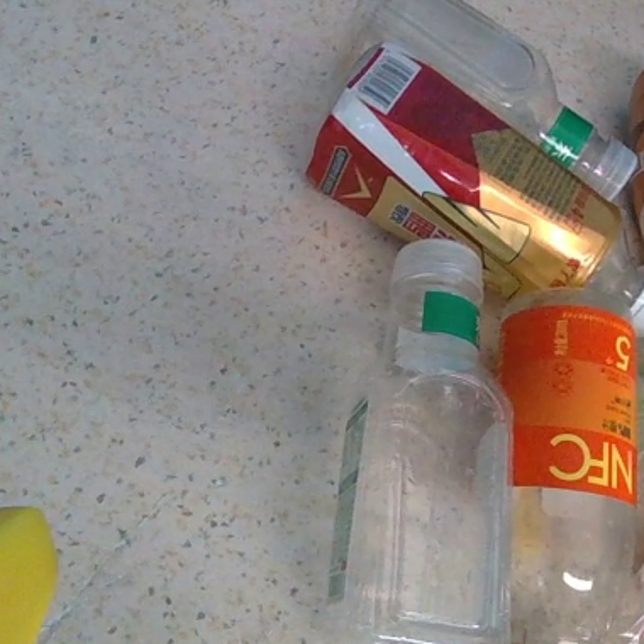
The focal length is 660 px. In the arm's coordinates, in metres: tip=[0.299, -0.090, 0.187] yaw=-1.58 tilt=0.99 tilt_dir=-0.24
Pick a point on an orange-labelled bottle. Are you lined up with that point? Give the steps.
Orange-labelled bottle: pixel (566, 475)
Going straight down, the gripper lands at: (228, 604)
Error right in the image ≈ 0.114 m
Error up in the image ≈ 0.044 m
Image right, in the arm's axes = (cos(yaw), sin(yaw)) = (cos(-1.58), sin(-1.58)) = (-0.009, -1.000)
Image up, in the arm's axes = (-sin(yaw), cos(yaw)) = (1.000, -0.009)
Move = error right × image right + error up × image up = 0.114 × (-0.009, -1.000) + 0.044 × (1.000, -0.009) = (0.043, -0.114) m
New position = tip + move = (0.299, -0.090) + (0.043, -0.114) = (0.342, -0.204) m
Length of the move = √(0.043² + (-0.114)²) = 0.122 m
Lined up (within 0.02 m)? 0.122 ≥ 0.02, so no
